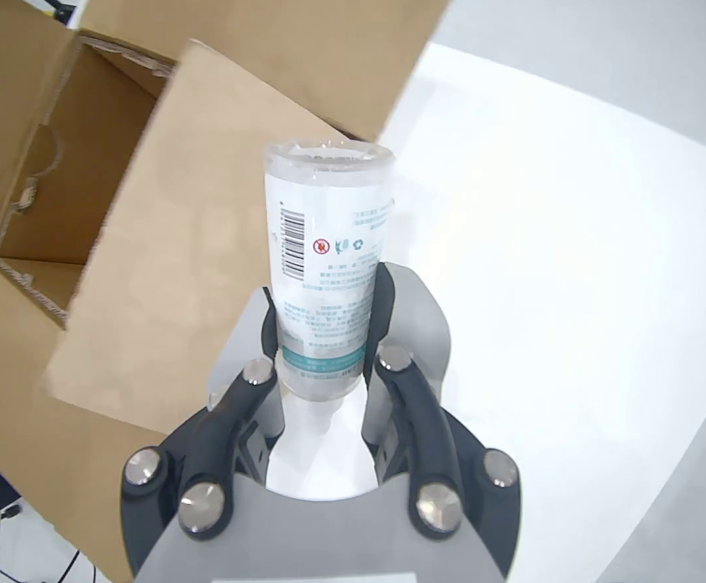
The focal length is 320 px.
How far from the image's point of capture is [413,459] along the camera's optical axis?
0.07 m

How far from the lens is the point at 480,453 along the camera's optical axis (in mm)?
73

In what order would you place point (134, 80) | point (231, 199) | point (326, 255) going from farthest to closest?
1. point (134, 80)
2. point (231, 199)
3. point (326, 255)

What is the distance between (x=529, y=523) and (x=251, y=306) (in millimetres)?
393

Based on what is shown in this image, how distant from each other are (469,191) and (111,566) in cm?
43.7

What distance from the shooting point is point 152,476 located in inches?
2.54

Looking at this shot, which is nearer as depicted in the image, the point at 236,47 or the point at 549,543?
the point at 236,47

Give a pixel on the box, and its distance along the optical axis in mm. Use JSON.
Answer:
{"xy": [88, 144], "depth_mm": 304}

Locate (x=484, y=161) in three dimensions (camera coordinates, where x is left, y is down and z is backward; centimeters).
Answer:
(-14.3, -13.8, -33.8)

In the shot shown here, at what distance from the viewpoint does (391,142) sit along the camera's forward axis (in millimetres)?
357

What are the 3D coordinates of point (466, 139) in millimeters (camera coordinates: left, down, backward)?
(-125, -164, -341)

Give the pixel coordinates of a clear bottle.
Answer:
(325,238)

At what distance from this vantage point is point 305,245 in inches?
3.56

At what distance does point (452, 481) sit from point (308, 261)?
0.06m

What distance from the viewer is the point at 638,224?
12.30 inches

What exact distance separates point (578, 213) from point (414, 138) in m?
0.19

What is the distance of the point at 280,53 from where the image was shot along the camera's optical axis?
20.4 centimetres

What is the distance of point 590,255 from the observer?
32.3cm

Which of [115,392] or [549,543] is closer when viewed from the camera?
[115,392]
